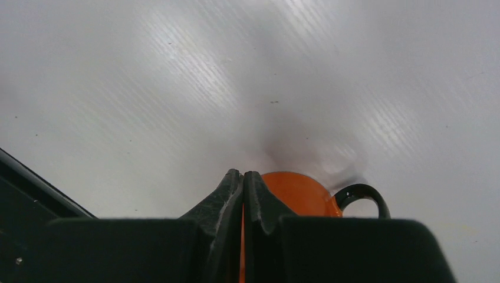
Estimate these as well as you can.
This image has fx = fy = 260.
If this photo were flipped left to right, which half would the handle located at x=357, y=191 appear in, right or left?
Left
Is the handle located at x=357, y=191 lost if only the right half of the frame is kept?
No
